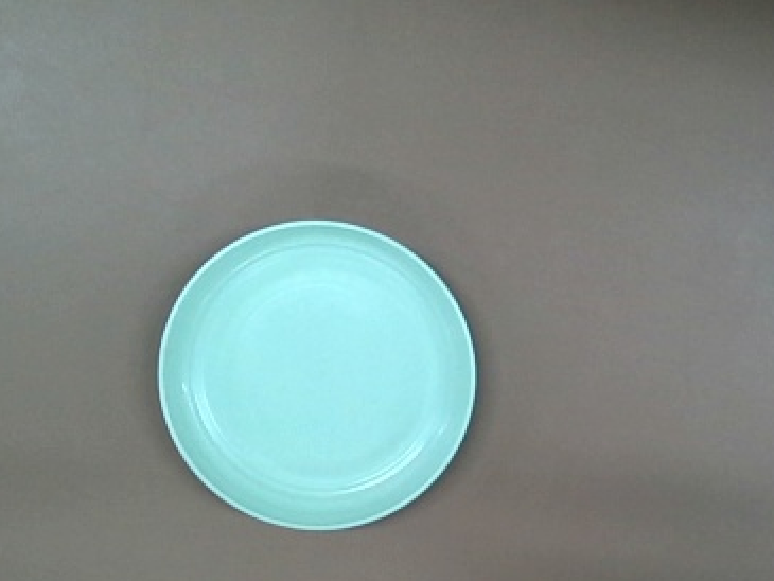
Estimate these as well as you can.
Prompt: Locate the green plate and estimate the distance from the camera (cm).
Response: [319, 374], 54 cm

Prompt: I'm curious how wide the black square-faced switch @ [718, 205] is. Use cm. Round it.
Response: Not found.

